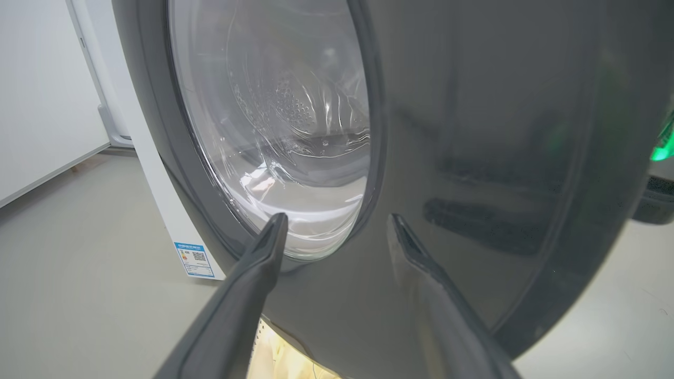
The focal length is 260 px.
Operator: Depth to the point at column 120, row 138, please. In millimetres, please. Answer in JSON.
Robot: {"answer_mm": 1122}
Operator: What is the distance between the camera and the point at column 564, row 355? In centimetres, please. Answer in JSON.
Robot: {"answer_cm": 51.1}
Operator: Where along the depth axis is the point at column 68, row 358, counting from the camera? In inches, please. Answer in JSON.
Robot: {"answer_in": 18.2}
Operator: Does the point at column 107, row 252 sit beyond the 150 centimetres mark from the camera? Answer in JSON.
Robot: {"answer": false}
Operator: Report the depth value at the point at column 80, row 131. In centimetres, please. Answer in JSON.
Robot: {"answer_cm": 97.3}
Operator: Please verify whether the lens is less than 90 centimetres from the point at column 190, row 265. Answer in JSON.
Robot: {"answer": true}
